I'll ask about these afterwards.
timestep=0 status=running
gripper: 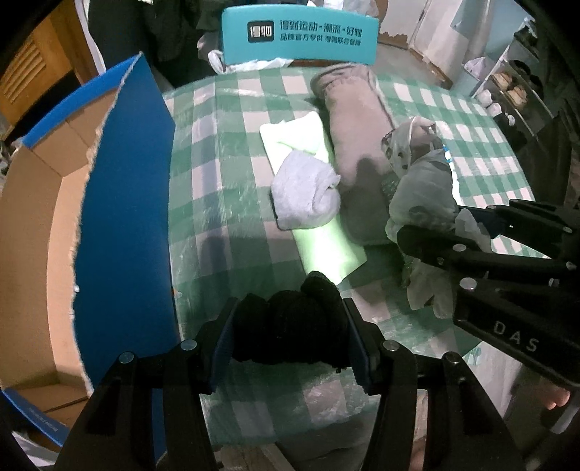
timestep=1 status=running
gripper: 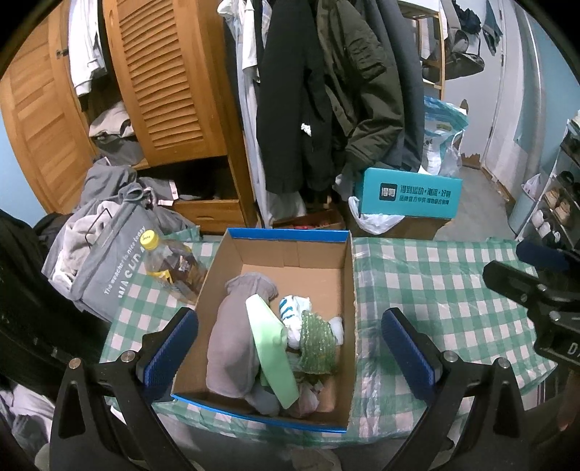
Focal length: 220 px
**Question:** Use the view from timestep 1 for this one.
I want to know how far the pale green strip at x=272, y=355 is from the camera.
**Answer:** 0.280 m

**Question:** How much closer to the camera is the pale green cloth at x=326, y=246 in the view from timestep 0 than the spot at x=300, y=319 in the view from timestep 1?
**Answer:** 0.160 m

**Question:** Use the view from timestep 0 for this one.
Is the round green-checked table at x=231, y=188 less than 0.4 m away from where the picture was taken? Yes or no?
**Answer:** Yes

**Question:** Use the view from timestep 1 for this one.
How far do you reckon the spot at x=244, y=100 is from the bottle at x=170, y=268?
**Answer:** 0.536 m

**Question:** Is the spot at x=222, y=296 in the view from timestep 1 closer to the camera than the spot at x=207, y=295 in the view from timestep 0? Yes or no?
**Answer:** No

